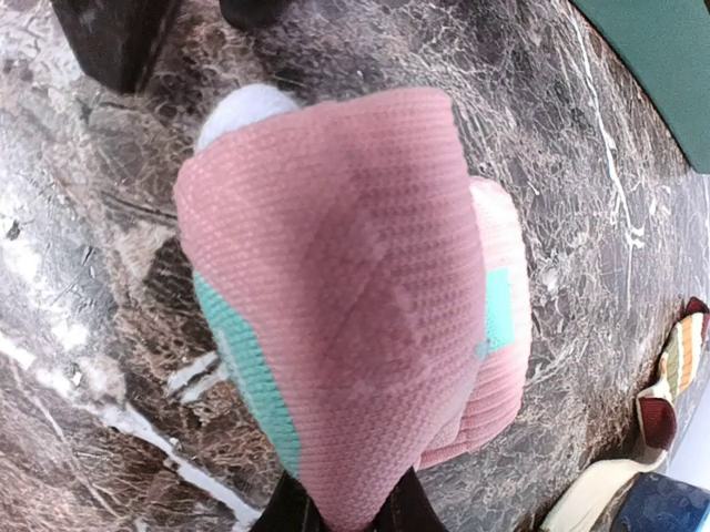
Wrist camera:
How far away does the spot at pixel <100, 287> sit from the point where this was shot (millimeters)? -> 79 millimetres
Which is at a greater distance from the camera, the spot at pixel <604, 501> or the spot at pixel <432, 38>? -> The spot at pixel <604, 501>
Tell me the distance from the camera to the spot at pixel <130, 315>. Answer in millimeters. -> 82 millimetres
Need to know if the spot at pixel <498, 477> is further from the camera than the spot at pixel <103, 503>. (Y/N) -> Y
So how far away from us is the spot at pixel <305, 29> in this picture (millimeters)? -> 94 millimetres
